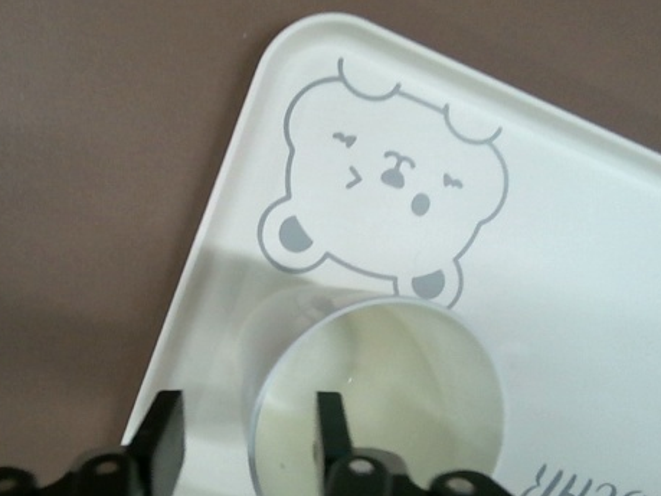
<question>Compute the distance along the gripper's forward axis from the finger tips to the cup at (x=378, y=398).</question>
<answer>About 5.6 cm, forward only.</answer>
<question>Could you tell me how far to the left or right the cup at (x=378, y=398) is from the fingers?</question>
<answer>It's 4.8 cm to the right.</answer>
